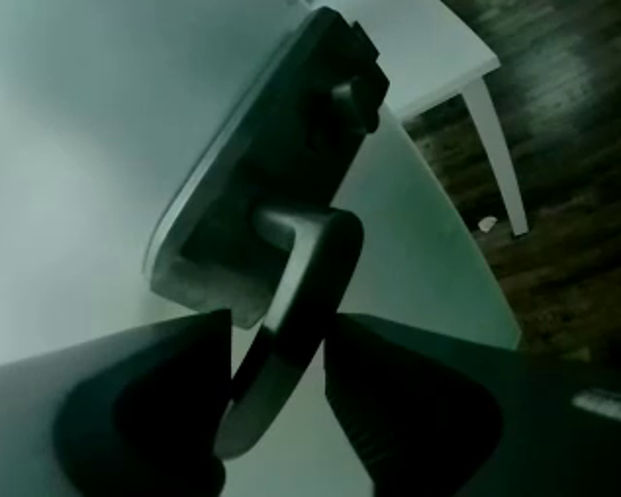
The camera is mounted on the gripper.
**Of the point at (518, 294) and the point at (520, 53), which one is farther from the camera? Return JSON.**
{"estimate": "point at (520, 53)"}

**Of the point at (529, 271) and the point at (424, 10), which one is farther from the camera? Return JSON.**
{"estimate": "point at (529, 271)"}

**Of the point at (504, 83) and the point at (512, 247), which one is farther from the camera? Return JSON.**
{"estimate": "point at (504, 83)"}

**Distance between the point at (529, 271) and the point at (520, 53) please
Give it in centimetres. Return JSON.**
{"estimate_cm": 112.1}

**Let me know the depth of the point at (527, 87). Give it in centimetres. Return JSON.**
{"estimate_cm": 107.1}

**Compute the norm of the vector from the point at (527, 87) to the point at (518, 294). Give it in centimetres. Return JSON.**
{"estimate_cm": 94.2}

